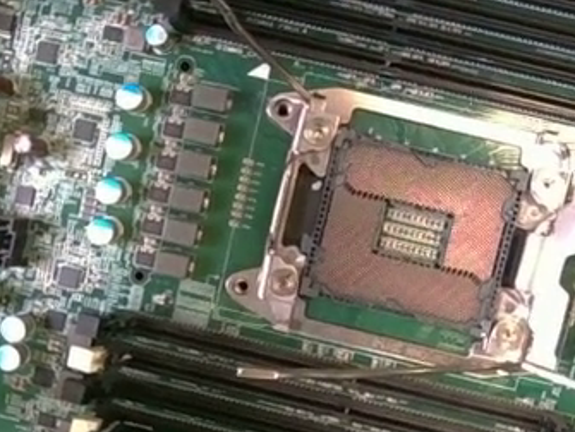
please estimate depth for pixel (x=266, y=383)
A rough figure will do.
Around 209 mm.
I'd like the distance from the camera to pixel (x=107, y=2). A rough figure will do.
Roughly 215 mm.
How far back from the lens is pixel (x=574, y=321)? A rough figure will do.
207 mm, roughly.
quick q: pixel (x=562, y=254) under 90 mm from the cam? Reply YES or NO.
NO
